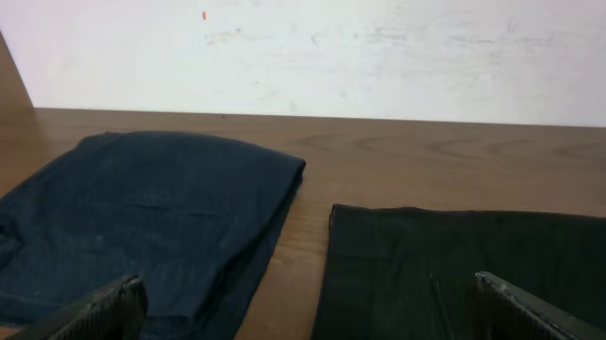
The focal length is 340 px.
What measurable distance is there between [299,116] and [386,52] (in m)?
0.18

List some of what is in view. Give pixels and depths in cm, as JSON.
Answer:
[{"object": "navy garment", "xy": [138, 223], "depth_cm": 30.1}, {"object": "black garment", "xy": [473, 265], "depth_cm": 30.6}, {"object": "pale wall", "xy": [316, 45], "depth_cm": 53.9}]

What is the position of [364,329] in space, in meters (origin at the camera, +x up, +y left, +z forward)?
(-0.120, -0.047, 0.254)

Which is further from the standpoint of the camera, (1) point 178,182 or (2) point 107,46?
(2) point 107,46

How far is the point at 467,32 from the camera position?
51.7 centimetres

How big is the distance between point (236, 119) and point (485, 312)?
0.55 m

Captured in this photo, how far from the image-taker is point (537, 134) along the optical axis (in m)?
0.56

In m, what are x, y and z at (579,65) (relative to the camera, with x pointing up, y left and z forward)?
(0.168, -0.443, 0.532)

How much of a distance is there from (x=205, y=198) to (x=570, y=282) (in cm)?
33.6

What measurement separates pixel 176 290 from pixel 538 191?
42.9 centimetres

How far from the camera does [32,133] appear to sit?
0.54 meters

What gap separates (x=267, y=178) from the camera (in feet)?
1.18

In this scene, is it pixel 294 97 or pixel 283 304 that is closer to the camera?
pixel 283 304

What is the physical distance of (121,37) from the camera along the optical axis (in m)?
0.55

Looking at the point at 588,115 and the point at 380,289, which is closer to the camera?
the point at 380,289

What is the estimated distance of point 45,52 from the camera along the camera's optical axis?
581mm

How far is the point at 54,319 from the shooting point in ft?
0.22

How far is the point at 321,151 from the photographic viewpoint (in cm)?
50.2
